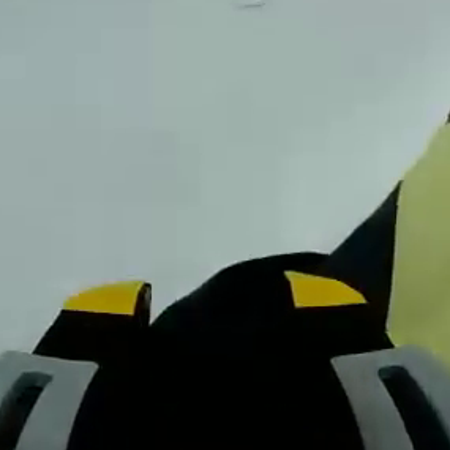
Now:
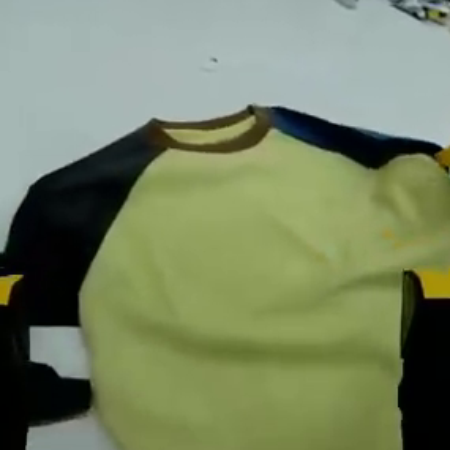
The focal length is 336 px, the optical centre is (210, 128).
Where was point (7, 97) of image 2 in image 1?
[6, 119]
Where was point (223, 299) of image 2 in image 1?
[431, 331]
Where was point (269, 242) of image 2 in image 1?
[449, 230]
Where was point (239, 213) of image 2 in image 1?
[404, 203]
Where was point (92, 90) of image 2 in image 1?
[119, 73]
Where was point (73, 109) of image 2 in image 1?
[104, 109]
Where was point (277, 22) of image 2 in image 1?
out of view
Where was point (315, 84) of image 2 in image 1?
out of view
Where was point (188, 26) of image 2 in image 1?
out of view
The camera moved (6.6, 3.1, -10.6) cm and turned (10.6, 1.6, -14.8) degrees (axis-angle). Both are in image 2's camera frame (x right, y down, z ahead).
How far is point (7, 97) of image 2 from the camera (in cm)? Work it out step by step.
In image 1: (6, 119)
Lens distortion: too large to triangulate
Estimated depth ≈ 36.1 cm
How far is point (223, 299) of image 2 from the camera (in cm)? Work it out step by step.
In image 1: (431, 331)
Lens distortion: too large to triangulate
Estimated depth ≈ 20.3 cm
